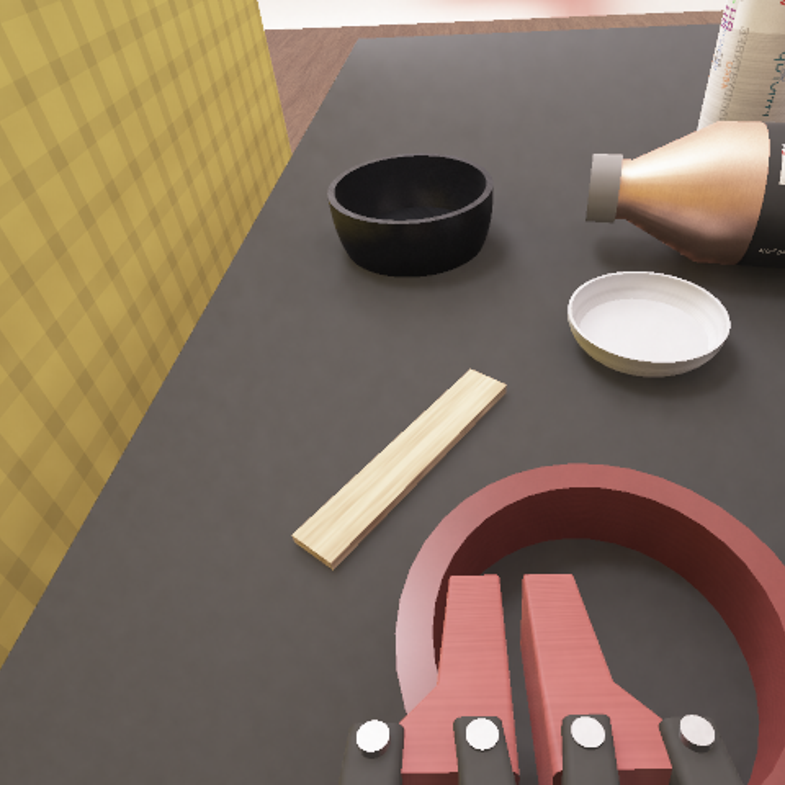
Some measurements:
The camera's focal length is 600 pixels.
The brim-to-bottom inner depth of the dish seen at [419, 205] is 0.027 m.
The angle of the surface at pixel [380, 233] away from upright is 1 degree.
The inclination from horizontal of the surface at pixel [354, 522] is 1 degree.
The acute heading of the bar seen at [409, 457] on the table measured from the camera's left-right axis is 49 degrees.
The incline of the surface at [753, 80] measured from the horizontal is 90 degrees.
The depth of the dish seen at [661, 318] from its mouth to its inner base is 0.010 m.
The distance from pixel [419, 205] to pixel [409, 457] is 0.186 m.
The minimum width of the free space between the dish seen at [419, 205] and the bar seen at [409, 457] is 0.073 m.
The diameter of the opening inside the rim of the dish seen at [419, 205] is 0.074 m.
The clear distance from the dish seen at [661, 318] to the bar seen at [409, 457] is 0.034 m.
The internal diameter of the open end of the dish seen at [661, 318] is 0.058 m.
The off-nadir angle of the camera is 48 degrees.
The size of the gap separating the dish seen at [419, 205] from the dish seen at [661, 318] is 0.061 m.
